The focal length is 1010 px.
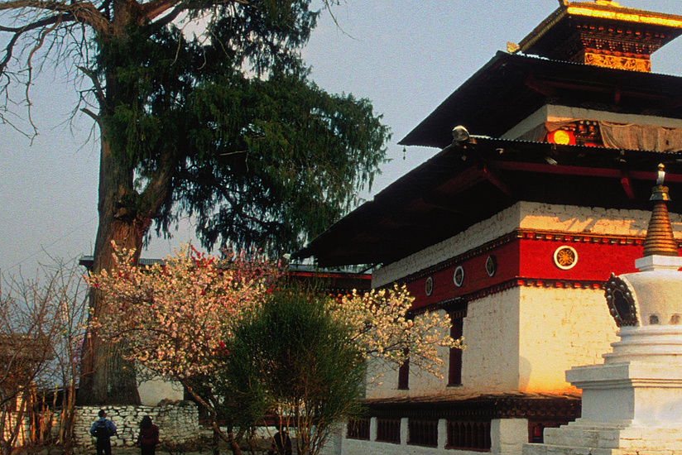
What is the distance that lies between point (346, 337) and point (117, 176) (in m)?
14.5

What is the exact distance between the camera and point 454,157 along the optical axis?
13.0 meters

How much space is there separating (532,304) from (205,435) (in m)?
16.5

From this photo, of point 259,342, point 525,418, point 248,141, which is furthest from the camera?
point 248,141

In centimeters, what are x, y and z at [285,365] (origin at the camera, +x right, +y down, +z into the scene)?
(-50, 126, 952)

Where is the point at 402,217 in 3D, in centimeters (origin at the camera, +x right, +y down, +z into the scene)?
(102, -16, 1671)

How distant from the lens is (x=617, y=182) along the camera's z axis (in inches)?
530

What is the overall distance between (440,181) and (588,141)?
275cm

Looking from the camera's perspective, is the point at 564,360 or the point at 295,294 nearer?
the point at 295,294

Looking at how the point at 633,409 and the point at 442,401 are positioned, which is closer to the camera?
the point at 633,409

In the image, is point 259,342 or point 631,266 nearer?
point 259,342

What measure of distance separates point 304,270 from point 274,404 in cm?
1991

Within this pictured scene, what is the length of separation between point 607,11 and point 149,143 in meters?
10.4

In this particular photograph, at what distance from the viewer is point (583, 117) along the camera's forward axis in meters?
15.7

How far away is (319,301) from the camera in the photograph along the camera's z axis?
9.85 meters

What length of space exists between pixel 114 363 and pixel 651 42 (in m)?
14.7

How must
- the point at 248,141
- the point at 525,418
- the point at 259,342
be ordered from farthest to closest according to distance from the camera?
the point at 248,141, the point at 525,418, the point at 259,342

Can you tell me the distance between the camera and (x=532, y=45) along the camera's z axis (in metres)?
18.1

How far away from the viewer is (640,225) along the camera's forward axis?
13664 millimetres

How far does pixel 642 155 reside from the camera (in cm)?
1252

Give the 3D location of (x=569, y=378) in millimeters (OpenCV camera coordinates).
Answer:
(2649, 1751, 11628)

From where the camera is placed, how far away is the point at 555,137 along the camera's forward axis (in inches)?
610

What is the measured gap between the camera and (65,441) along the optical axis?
19005mm
